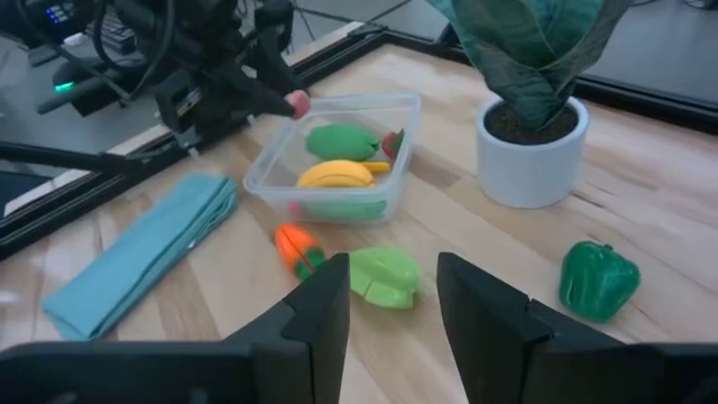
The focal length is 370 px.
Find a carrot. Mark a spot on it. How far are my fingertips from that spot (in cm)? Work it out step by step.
Where the fingertips would meet: pixel (396, 266), depth ≈ 10.9 cm
Carrot: pixel (294, 245), depth ≈ 34.9 cm
Forward = object depth - fingertip depth = 34.9 - 10.9 = 24.0 cm
Right of the fingertips ≈ -7.4 cm
Down from the fingertips ≈ 2.0 cm
Straight-line distance = sqrt(forward^2 + right^2 + down^2) = sqrt(24.0^2 + (-7.4)^2 + 2.0^2) = 25.2 cm
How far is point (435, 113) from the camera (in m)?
0.505
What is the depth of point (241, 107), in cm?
37.6
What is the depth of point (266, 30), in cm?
38.2
